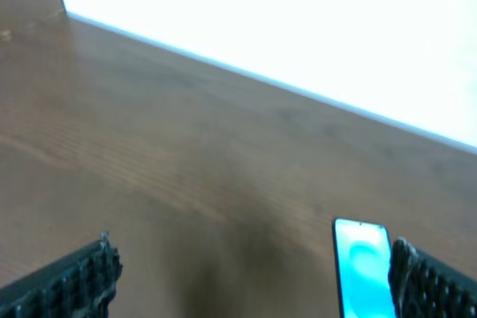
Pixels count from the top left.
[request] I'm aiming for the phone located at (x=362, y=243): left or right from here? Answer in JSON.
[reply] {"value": "right"}
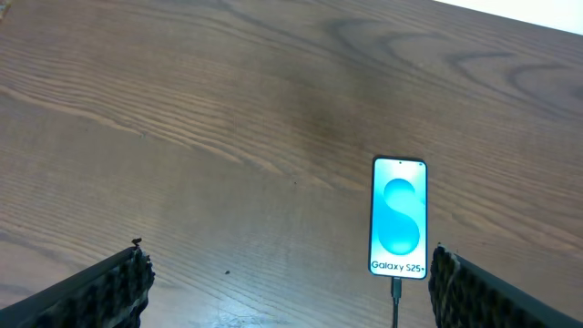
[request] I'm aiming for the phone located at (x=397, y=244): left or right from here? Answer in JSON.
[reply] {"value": "right"}
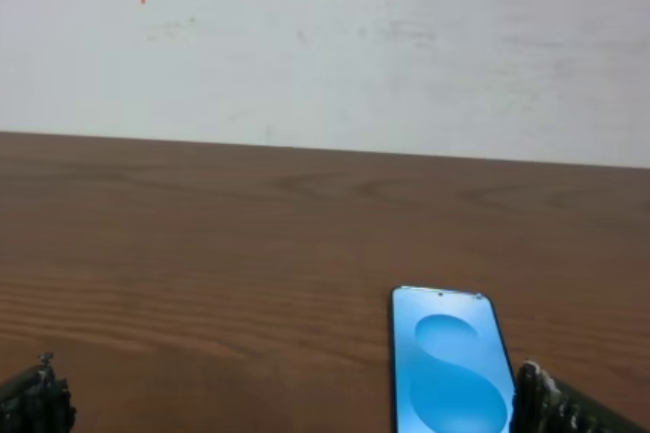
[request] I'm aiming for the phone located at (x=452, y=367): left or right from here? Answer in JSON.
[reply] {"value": "right"}
